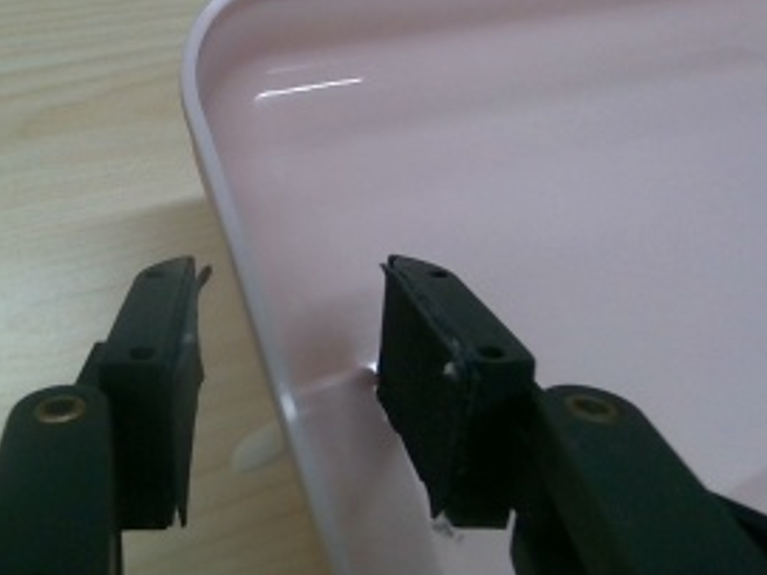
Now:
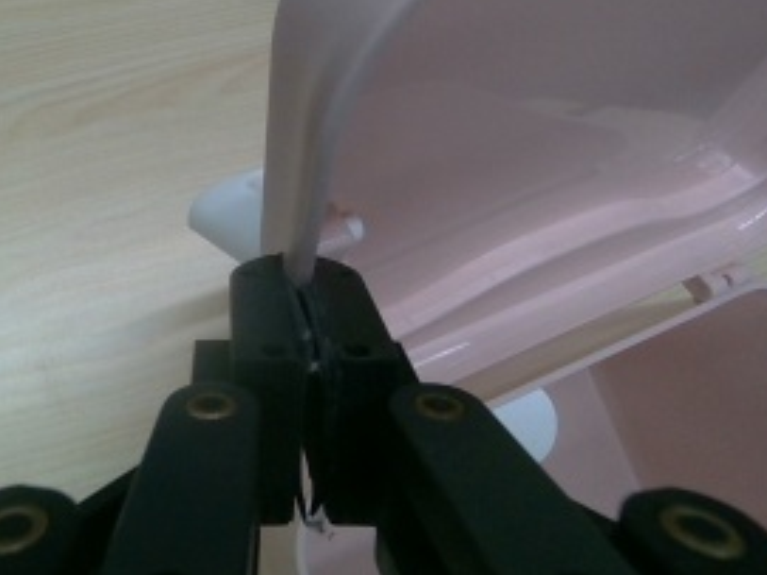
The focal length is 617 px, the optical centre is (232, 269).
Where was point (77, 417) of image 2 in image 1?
out of view
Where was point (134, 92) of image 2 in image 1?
[119, 92]
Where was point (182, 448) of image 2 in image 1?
on the gripper
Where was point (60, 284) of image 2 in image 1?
out of view
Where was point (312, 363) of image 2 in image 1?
on the gripper
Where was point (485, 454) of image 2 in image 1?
on the gripper
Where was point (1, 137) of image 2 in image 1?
out of view
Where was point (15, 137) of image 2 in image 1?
out of view
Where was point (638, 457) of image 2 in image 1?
out of view
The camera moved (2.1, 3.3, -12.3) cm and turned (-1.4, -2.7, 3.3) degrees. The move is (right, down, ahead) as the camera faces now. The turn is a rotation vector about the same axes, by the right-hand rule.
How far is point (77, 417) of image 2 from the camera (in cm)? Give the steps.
Match in image 1: out of view, so can't triangulate
Estimated depth ≈ 29.9 cm
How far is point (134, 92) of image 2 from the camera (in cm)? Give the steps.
Match in image 1: (119, 92)
Lens distortion: small
Corrected for the turn = (119, 92) rotated by (1.4, 2.7, -3.3) degrees = (138, 83)
Parallax in y = 83 − 92 = -9 px, too small to triangulate
Estimated depth ≈ 33.1 cm
